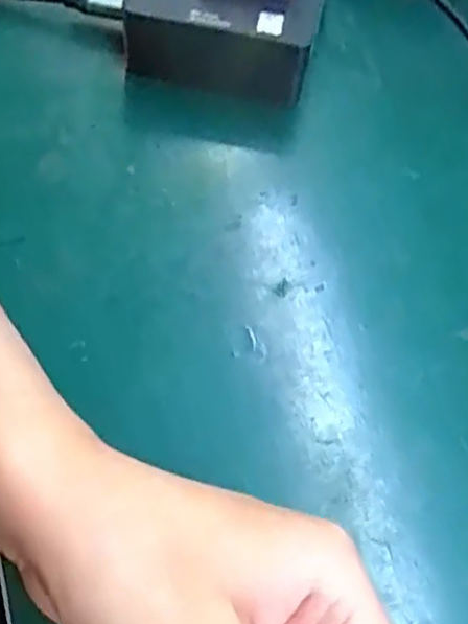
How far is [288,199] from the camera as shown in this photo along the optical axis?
1.050 ft

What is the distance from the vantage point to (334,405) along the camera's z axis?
0.282 metres

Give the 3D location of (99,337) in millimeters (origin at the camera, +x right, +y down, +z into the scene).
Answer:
(-53, 10, 286)

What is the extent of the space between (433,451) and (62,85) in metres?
0.223

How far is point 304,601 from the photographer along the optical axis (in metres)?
0.177

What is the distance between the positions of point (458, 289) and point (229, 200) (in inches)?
3.95

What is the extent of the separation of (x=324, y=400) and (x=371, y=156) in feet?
0.363

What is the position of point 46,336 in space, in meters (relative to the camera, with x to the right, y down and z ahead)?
(-0.073, 0.010, 0.281)

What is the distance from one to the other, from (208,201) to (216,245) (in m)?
0.020

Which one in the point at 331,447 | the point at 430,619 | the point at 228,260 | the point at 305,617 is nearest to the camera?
the point at 305,617

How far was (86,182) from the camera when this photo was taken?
0.317 meters

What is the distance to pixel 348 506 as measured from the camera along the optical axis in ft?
0.863

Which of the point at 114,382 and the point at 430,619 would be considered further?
the point at 114,382

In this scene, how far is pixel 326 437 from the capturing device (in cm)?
27.5

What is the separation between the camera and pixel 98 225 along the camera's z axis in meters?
0.309

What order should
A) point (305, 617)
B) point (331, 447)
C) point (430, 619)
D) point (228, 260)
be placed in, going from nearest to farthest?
point (305, 617)
point (430, 619)
point (331, 447)
point (228, 260)

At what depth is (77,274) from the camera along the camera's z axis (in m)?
0.298

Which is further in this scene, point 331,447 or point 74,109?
point 74,109

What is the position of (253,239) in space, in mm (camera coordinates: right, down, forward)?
(7, -28, 310)

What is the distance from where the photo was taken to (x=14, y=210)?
1.004ft

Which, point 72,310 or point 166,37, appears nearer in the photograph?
point 72,310

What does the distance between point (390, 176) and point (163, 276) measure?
10.6 cm

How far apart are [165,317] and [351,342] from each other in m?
0.075
